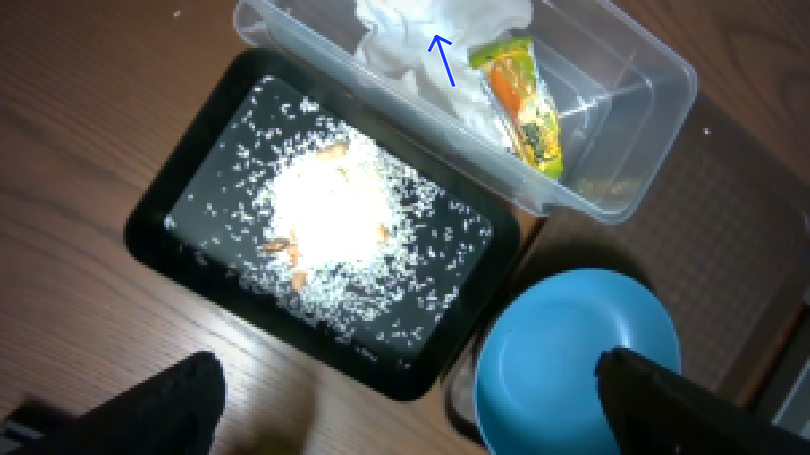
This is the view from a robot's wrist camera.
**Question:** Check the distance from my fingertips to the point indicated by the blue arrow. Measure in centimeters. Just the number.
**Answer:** 29.3

